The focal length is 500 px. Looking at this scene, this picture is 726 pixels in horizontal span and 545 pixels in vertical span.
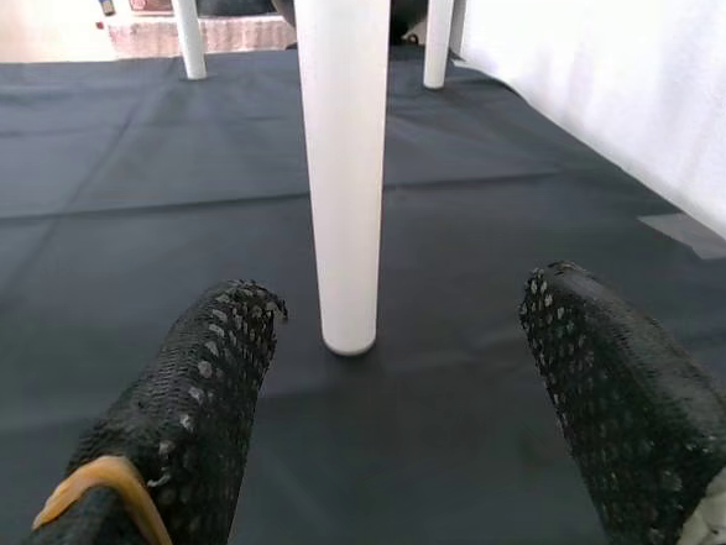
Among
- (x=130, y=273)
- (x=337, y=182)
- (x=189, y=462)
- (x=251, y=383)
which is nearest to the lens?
(x=189, y=462)

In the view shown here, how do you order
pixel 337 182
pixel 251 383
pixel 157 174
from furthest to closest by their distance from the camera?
pixel 157 174 → pixel 337 182 → pixel 251 383

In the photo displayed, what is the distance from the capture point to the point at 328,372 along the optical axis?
25.9cm

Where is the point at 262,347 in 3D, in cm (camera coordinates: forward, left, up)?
(9.4, 1.9, -1.4)

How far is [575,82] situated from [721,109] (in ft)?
0.659

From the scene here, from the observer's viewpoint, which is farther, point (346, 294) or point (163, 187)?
point (163, 187)

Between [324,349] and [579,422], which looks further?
[324,349]

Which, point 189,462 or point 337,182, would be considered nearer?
point 189,462

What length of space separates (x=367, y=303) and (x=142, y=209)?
0.252 metres

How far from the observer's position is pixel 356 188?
8.36 inches

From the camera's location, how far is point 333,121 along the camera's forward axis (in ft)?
0.638

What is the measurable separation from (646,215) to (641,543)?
1.377ft

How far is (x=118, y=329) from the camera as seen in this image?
29.1 cm

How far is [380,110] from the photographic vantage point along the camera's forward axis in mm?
199

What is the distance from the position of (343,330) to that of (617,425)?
19.4cm

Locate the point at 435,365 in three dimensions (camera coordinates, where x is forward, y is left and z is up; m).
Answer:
(0.266, -0.038, -0.049)

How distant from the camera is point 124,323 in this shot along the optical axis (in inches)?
11.62

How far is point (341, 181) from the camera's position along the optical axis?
0.209m

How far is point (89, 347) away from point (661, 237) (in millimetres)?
412

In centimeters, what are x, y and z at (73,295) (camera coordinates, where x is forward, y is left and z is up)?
(31.6, 18.5, -1.5)

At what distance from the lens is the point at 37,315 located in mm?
300

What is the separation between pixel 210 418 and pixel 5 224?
0.420 metres

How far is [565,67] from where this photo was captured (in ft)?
1.913
